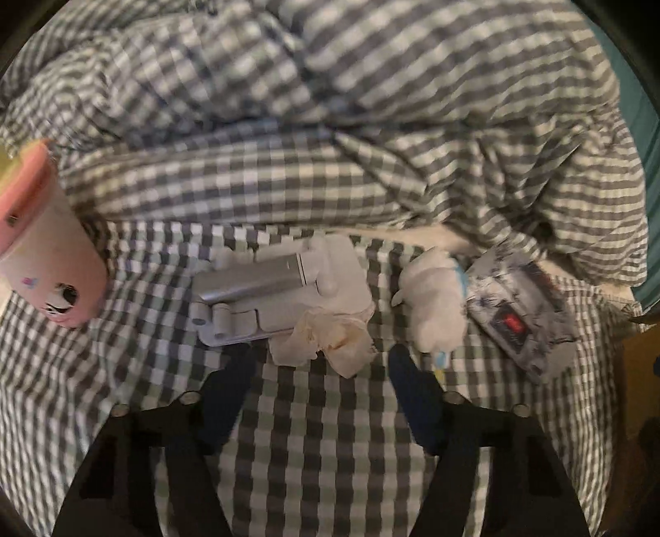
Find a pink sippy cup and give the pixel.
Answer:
(44, 255)

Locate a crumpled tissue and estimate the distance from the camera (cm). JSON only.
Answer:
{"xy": [326, 341], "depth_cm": 13.0}

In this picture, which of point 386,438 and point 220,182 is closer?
point 386,438

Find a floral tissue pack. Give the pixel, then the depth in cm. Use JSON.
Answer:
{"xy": [518, 317], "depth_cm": 15.7}

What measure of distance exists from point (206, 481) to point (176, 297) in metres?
0.142

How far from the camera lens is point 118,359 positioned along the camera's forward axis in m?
0.128

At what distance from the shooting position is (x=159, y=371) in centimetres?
13.2

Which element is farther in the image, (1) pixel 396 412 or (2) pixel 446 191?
(2) pixel 446 191

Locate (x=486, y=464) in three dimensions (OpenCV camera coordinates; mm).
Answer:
(116, 127, 115)

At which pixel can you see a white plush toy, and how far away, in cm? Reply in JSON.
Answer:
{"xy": [436, 303], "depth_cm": 13.8}

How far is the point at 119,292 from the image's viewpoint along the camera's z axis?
161mm

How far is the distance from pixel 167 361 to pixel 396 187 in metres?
0.208

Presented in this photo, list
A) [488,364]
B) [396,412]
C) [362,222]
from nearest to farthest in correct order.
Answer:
[396,412], [488,364], [362,222]

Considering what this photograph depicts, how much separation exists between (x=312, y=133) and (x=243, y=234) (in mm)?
94

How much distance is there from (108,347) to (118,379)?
1.08 inches

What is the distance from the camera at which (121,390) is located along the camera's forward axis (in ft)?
0.380

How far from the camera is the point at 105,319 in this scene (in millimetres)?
146

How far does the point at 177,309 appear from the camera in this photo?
157 millimetres

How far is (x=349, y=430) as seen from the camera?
0.129 metres

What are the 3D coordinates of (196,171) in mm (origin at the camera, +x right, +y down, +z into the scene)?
(-90, -80, 156)

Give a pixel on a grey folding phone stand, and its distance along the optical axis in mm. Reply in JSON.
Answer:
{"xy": [273, 295], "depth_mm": 143}

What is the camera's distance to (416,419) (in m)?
0.076
